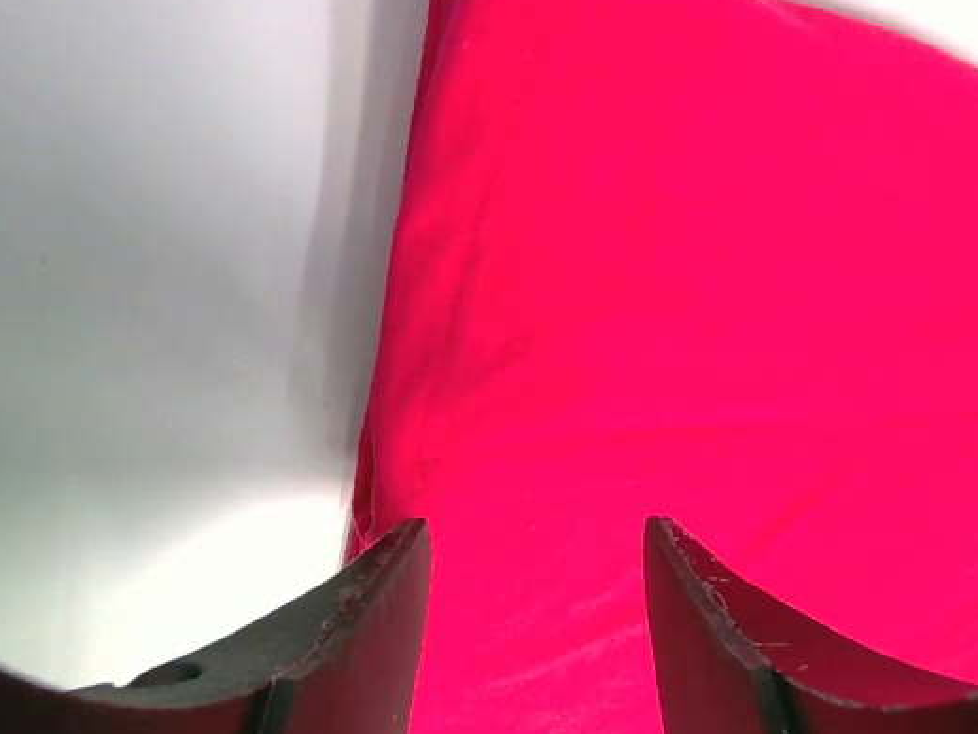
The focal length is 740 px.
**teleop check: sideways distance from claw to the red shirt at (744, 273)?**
5.0 centimeters right

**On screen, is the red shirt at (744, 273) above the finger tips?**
Yes

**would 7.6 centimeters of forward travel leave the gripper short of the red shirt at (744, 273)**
No

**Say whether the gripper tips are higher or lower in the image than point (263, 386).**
Lower

